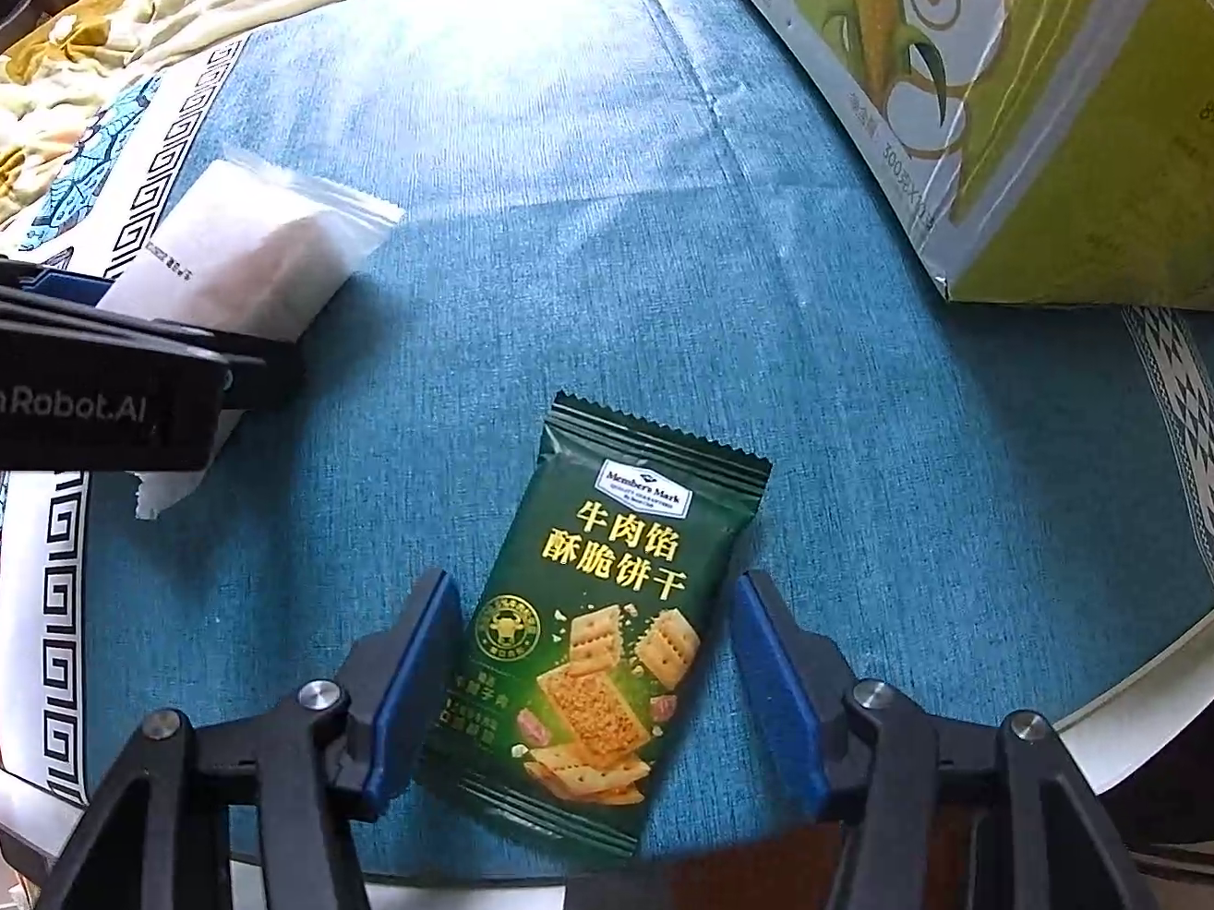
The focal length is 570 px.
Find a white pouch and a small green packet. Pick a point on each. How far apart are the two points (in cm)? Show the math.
White pouch: pixel (258, 243), depth: about 12.7 cm
Small green packet: pixel (591, 621), depth: about 10.8 cm
Offset in the image plane: about 12.6 cm
Depth offset = 12.7 - 10.8 = 1.9 cm
Straight-line distance = sqrt(offset in the image plane^2 + depth offset^2) = sqrt(12.6^2 + 1.9^2) = 12.7 cm
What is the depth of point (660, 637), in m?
0.106
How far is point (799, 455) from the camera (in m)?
0.137
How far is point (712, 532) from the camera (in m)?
0.113
